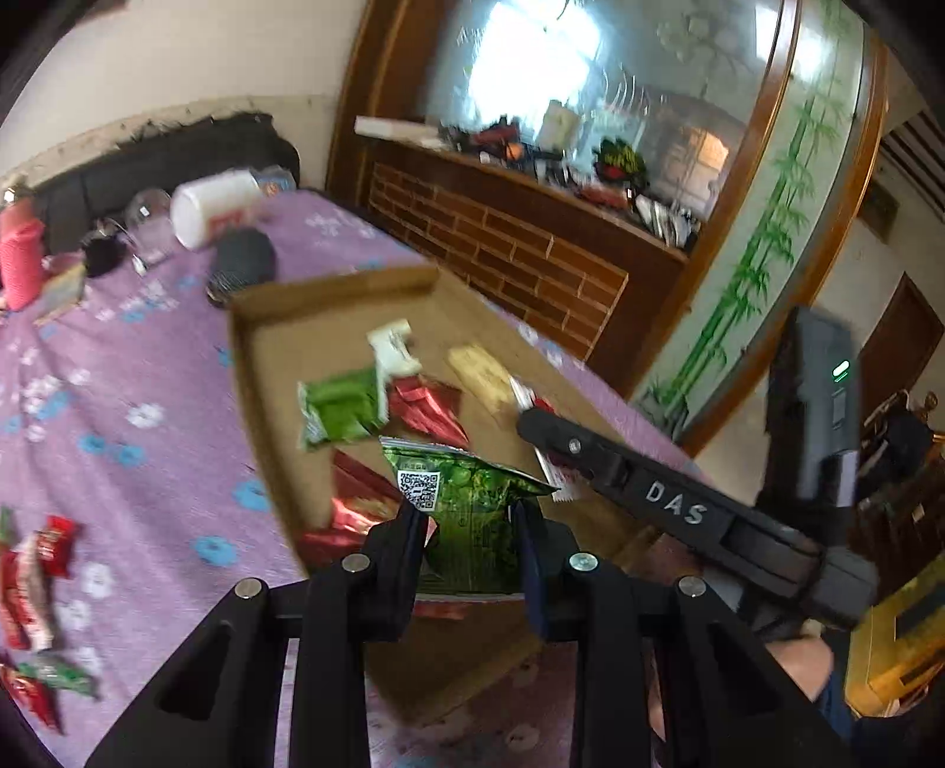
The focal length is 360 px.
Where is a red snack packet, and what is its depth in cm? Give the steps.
Position in the image: (424, 403)
Edges: (423, 433), (439, 381)
Size in the image = sqrt((439 - 423)^2 + (433 - 381)^2) = 54 px
Physical size: about 3.4 cm
Distance = focal length * physical size / size in the image = 360 * 3.4 / 54 = 22.7 cm
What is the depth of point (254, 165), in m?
1.005
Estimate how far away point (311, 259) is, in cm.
36.6
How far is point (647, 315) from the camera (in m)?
0.785
